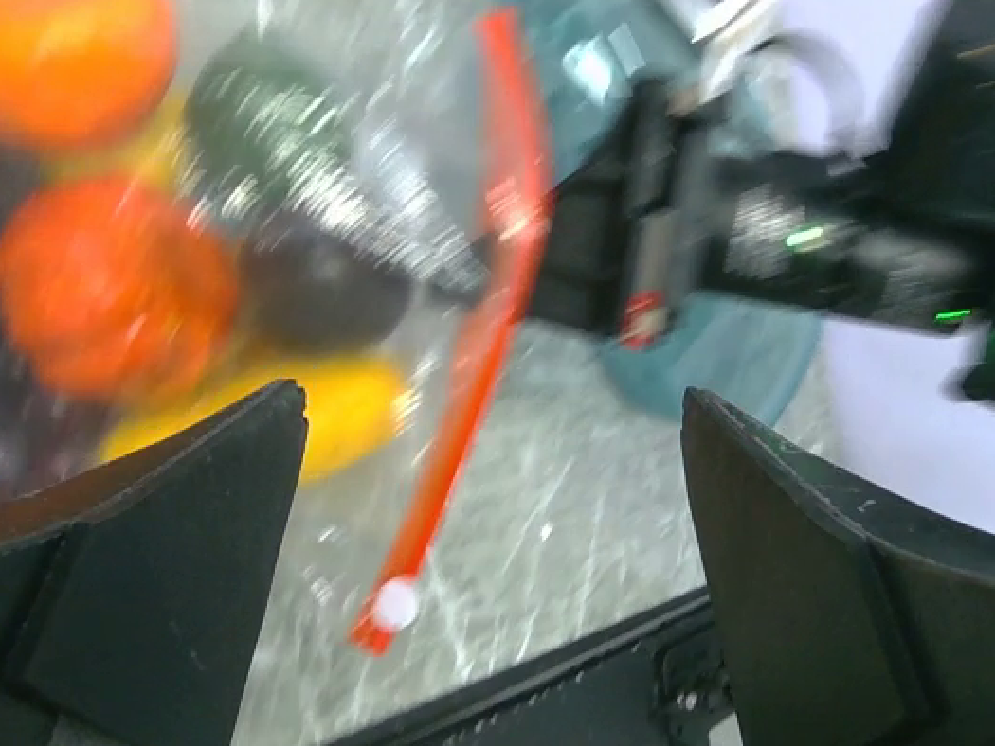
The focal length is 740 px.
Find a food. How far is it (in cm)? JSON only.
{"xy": [114, 290], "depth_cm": 23.0}
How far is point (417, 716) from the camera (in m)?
0.40
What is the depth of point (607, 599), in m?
0.51
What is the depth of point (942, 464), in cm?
74.7
